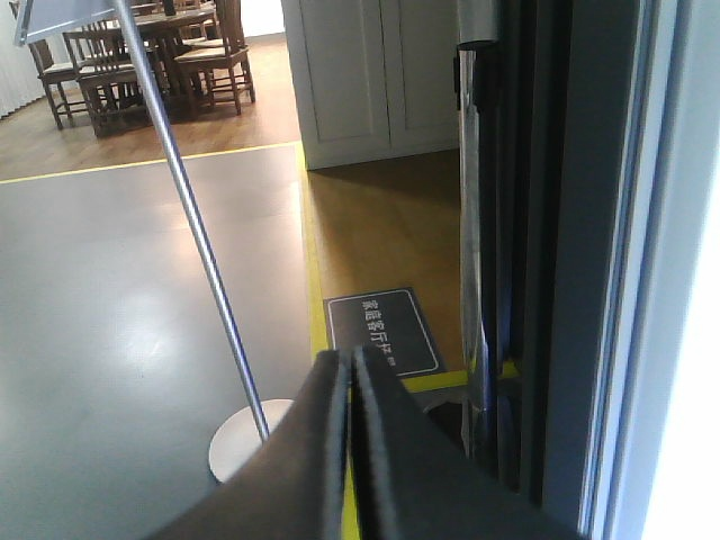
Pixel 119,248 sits 2.51 m from the camera.
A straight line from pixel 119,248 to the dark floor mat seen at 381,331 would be 1.40 m long.
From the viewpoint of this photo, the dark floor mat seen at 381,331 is 1.71 m away.
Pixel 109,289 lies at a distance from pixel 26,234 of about 0.97 m.
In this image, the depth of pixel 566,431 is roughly 0.42 m.
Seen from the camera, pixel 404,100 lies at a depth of 3.11 m.
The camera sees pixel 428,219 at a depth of 2.39 m.
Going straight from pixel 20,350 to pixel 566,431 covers 1.93 m.
